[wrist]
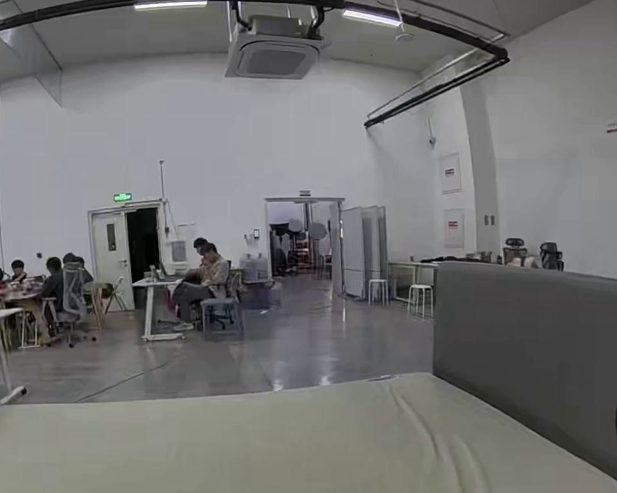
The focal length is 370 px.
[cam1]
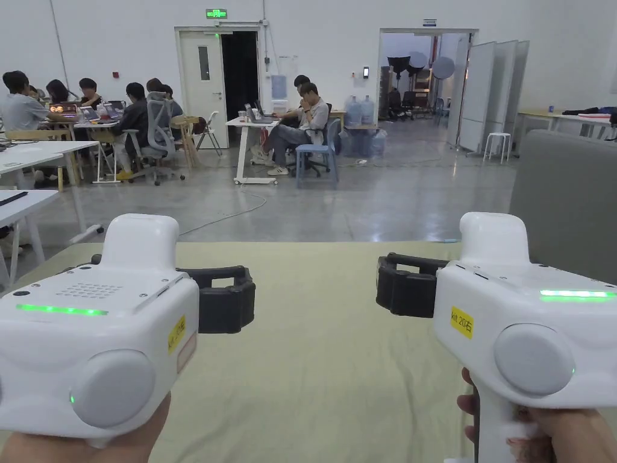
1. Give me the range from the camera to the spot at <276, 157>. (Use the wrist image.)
748 centimetres
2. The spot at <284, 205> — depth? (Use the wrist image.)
838 centimetres
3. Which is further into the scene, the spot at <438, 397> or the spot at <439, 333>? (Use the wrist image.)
The spot at <439, 333>
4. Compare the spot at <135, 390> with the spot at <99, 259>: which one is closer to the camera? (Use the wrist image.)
The spot at <135, 390>
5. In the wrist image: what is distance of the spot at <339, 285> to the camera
787 centimetres
